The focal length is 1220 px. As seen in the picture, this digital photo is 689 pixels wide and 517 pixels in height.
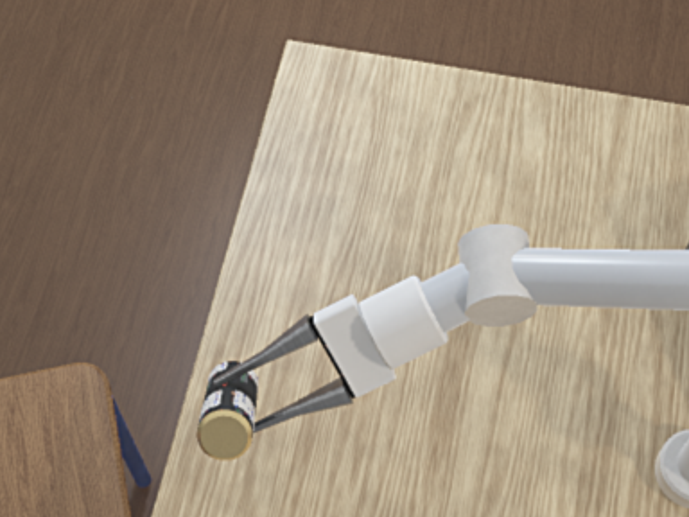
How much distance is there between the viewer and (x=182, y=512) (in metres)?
1.458

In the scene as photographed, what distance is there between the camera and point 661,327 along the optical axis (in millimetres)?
1570

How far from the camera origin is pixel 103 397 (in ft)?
5.529

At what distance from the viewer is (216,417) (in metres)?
1.147

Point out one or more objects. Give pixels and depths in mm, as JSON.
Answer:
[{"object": "can", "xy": [228, 415], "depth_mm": 1147}]

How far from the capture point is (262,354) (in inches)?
47.00
